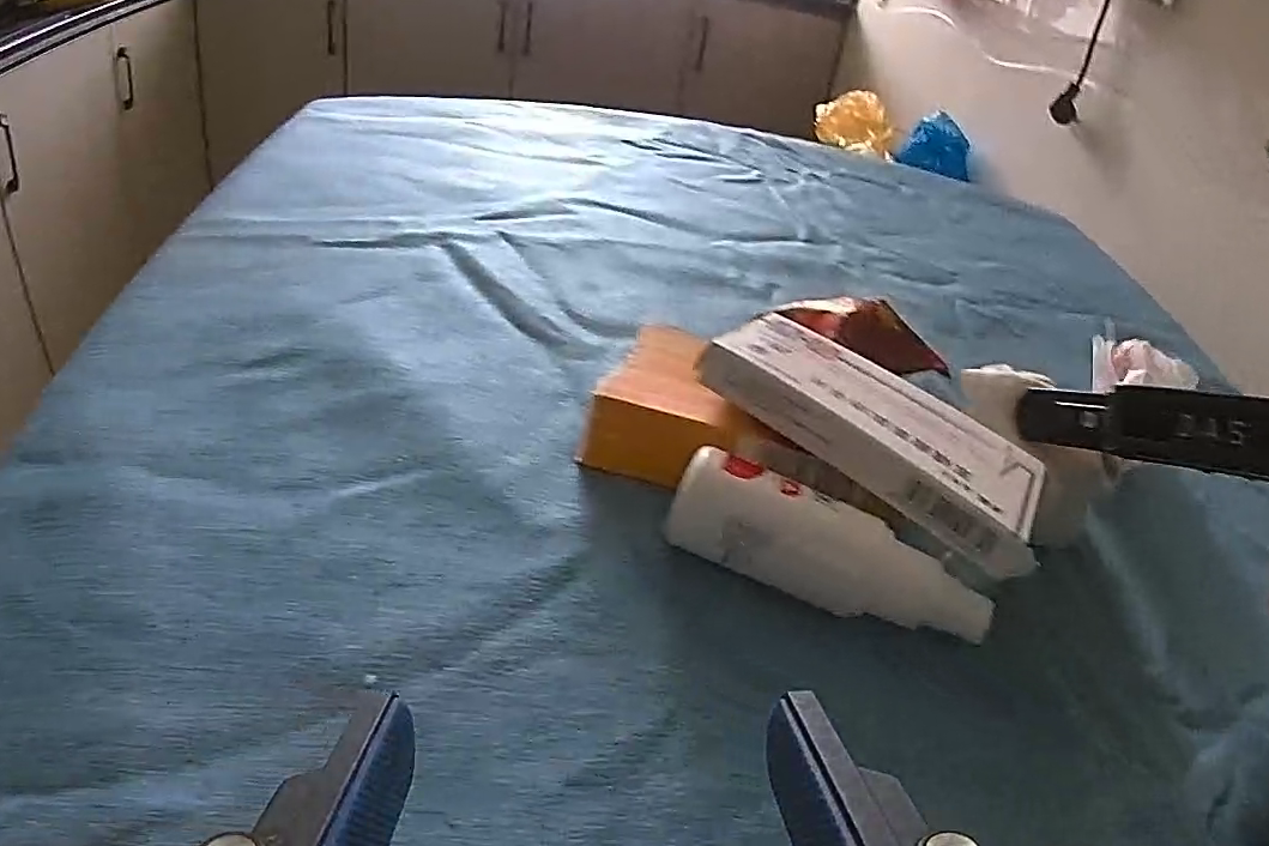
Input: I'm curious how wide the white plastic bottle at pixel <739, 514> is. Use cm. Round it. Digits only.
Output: 3
